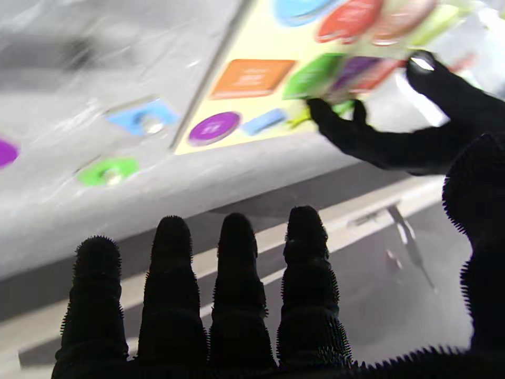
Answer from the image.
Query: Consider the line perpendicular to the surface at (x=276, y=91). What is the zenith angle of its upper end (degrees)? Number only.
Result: 0
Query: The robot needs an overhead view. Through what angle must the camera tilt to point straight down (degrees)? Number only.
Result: 78
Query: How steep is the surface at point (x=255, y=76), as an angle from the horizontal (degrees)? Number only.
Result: 0
